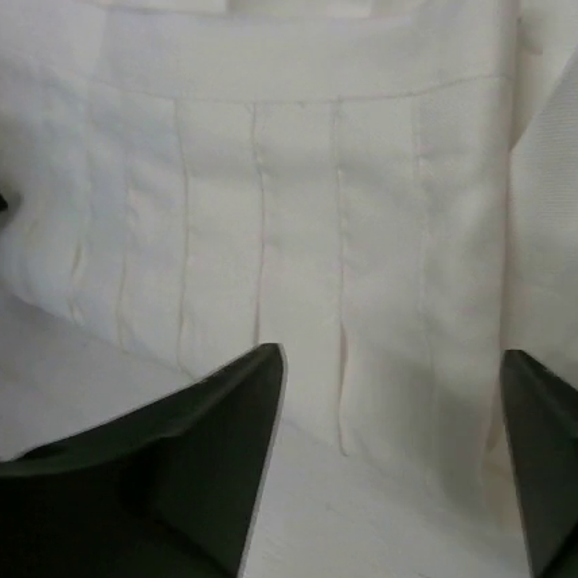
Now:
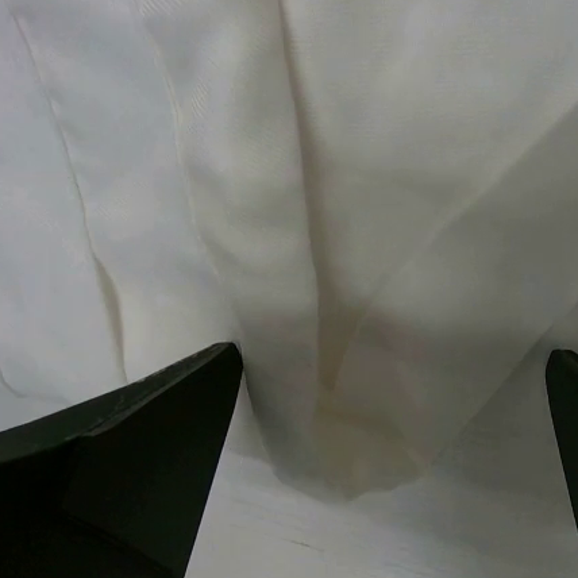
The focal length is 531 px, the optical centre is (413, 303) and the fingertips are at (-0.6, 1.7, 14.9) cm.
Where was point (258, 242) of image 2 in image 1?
[464, 324]
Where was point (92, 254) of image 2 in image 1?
[340, 320]
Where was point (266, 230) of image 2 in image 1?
[472, 316]
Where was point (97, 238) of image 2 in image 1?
[346, 309]
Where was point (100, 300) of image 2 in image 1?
[337, 352]
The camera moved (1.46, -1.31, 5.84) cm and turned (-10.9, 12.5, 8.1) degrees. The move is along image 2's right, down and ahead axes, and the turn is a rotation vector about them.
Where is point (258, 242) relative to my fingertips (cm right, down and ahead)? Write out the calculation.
In image 1: (464, 324)
Lens distortion: small
Without the rotation = (464, 324) rotated by (10.9, -12.5, -8.1) degrees = (343, 223)
Disparity in x = 343 - 258 = 85 px
Pixels from centre = 343 - 413 = -70 px
Depth = (focal length * move right - pixels from centre * move ahead) / disparity = (531 * 1.46 - (-70) * 5.84) / 85 = (775.26 - (-408.8)) / 85 = 1184.06 / 85 = 13.9 cm
Right of the camera = (x - centre x) * depth / focal length = (258 - 413) * 13.9 / 531 = -4.1 cm
Down from the camera = (y - centre y) * depth / focal length = (242 - 303) * 13.9 / 531 = -1.6 cm
From the fingertips = (right, down, depth) - fingertips = (-4.1, -1.6, 13.9) - (-0.6, 1.7, 14.9) = (-3.5, -3.3, -1.0) cm
If I closed now, would that point be between the fingertips? no
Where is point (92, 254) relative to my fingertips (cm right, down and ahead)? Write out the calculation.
In image 1: (340, 320)
Lens distortion: small
Without the rotation = (340, 320) rotated by (10.9, -12.5, -8.1) degrees = (211, 236)
Disparity in x = 211 - 92 = 119 px
Pixels from centre = 211 - 413 = -202 px
Depth = (focal length * move right - pixels from centre * move ahead) / disparity = (531 * 1.46 - (-202) * 5.84) / 119 = (775.26 - (-1179.68)) / 119 = 1954.94 / 119 = 16.4 cm
Right of the camera = (x - centre x) * depth / focal length = (92 - 413) * 16.4 / 531 = -9.9 cm
Down from the camera = (y - centre y) * depth / focal length = (254 - 303) * 16.4 / 531 = -1.5 cm
From the fingertips = (right, down, depth) - fingertips = (-9.9, -1.5, 16.4) - (-0.6, 1.7, 14.9) = (-9.3, -3.2, 1.5) cm
If I closed now, would that point be between the fingertips? no
